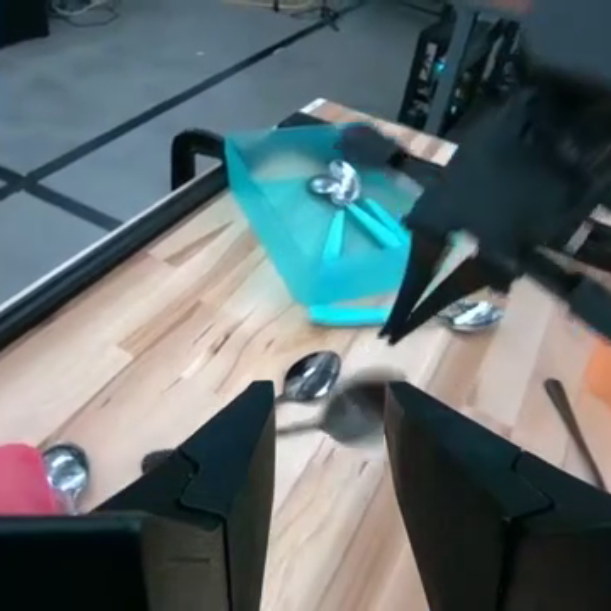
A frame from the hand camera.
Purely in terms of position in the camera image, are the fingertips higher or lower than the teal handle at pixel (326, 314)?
lower
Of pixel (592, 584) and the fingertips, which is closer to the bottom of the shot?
pixel (592, 584)
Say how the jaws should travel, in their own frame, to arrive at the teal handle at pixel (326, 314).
right by 3.2 cm / down by 12.7 cm / forward by 39.3 cm
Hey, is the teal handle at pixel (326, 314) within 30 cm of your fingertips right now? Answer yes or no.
no
